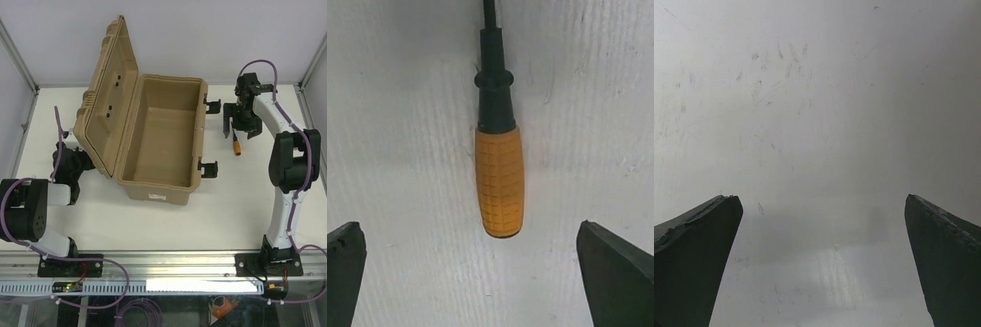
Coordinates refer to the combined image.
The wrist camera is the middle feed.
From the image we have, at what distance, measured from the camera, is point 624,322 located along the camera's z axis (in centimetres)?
10.3

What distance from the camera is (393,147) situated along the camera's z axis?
0.200 meters

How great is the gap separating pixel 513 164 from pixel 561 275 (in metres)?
0.092

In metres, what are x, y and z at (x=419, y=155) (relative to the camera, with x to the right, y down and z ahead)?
(-0.034, -0.004, 0.203)

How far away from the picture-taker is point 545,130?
196mm

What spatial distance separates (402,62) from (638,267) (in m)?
0.127

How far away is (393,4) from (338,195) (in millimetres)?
100

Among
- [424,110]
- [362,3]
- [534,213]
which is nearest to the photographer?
[362,3]

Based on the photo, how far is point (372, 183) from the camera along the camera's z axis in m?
0.210

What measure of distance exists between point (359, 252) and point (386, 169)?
0.073 m

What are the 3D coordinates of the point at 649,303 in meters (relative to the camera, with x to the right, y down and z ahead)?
(0.033, 0.029, 0.088)

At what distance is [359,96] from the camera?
0.612ft

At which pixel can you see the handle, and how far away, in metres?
(499, 182), 0.187 metres

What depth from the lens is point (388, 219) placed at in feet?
0.727

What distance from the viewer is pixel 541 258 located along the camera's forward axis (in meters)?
0.237

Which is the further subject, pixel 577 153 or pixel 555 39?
pixel 577 153

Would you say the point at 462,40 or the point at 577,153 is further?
the point at 577,153

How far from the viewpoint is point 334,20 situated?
170mm
